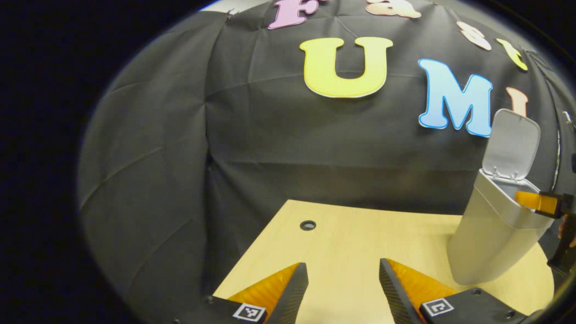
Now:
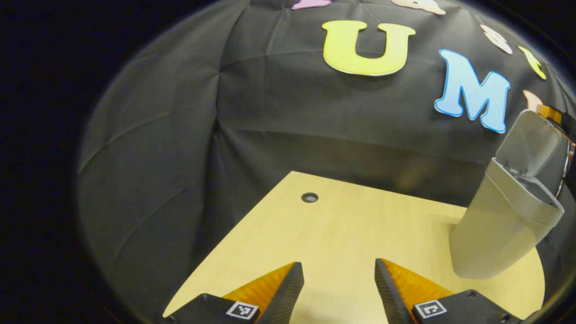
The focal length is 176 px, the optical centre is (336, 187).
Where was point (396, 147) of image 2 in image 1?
[386, 166]
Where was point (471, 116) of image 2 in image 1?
[457, 126]
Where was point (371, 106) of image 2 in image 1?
[356, 130]
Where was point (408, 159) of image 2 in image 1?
[399, 177]
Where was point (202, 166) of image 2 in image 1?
[201, 198]
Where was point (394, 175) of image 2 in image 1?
[387, 194]
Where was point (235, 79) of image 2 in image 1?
[222, 109]
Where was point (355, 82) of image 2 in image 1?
[339, 105]
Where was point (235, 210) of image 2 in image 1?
[238, 239]
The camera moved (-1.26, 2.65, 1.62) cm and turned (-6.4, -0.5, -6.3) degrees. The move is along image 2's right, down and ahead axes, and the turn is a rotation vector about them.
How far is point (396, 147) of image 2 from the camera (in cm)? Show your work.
Same point in image 1: (386, 166)
Lens distortion: too large to triangulate
Depth by eye: about 51.9 cm
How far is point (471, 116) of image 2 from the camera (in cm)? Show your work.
Same point in image 1: (457, 126)
Lens distortion: too large to triangulate
Depth by eye: about 38.9 cm
